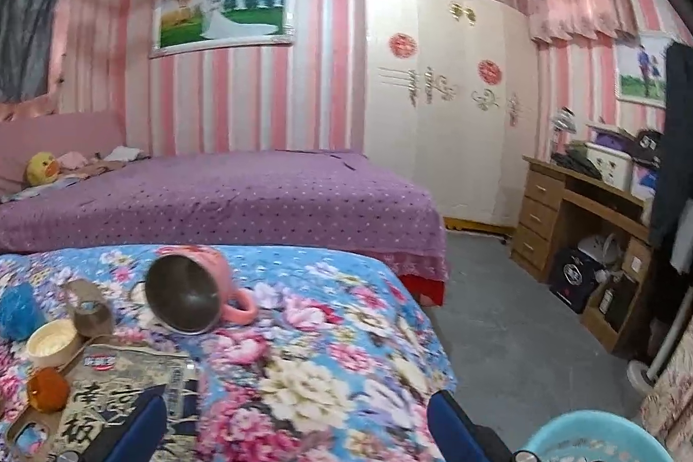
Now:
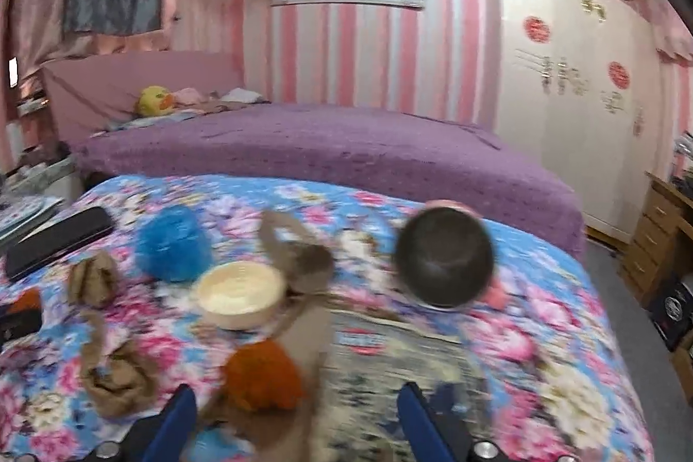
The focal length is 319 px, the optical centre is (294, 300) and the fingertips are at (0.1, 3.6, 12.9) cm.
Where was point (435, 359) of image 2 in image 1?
[152, 369]
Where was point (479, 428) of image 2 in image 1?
[179, 416]
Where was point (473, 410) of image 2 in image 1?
[172, 403]
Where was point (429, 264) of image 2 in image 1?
[169, 300]
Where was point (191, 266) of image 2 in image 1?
[29, 327]
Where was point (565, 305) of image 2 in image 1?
[331, 306]
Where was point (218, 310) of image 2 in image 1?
[39, 355]
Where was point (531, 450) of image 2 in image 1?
[238, 434]
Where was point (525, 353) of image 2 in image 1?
[253, 356]
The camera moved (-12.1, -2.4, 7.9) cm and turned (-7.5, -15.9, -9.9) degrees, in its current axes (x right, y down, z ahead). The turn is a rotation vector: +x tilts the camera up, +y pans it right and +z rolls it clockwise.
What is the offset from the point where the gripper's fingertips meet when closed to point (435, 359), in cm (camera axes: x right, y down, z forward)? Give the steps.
Match in image 1: (152, 369)
Lens distortion: too large to triangulate
Estimated depth ≈ 15.6 cm
Right of the camera ≈ 7.5 cm
Down from the camera ≈ 3.1 cm
From the fingertips = (right, down, depth) - fingertips = (7.5, 3.1, 15.6) - (0.1, 3.6, 12.9) = (7.4, -0.5, 2.7) cm
If I closed now, would that point be between the fingertips? no
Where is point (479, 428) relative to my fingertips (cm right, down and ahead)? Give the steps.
Match in image 1: (179, 416)
Lens distortion: too large to triangulate
Estimated depth ≈ 12.6 cm
Right of the camera ≈ 9.0 cm
Down from the camera ≈ 6.2 cm
From the fingertips = (right, down, depth) - fingertips = (9.0, 6.2, 12.6) - (0.1, 3.6, 12.9) = (8.9, 2.6, -0.3) cm
If I closed now, would that point be between the fingertips? no
